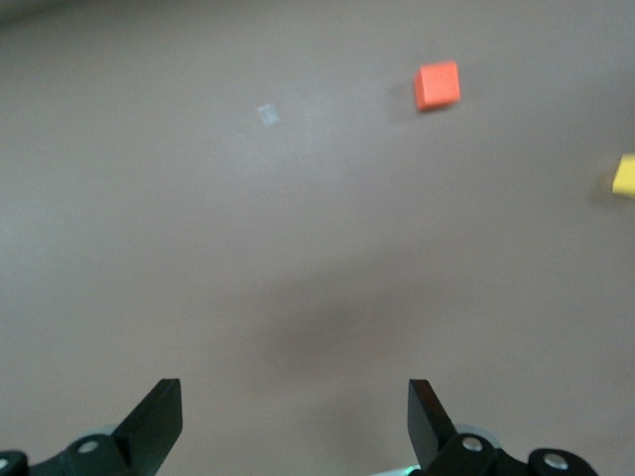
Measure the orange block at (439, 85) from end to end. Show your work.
True span ≈ 5.8 cm
Endpoints: (415, 88), (459, 83)
Span in pixels = √((459 - 415)² + (88 - 83)²) = 44 px
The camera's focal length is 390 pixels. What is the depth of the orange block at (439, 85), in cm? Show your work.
Depth = focal length · true span / span in pixels = 390 · 5.8 / 44 = 51.4 cm
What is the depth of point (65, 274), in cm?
62.1
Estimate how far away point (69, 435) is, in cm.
66.9
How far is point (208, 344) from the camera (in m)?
0.64
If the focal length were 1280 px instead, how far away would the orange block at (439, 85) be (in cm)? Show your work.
Depth = focal length · true span / span in pixels = 1280 · 5.8 / 44 = 168.7 cm
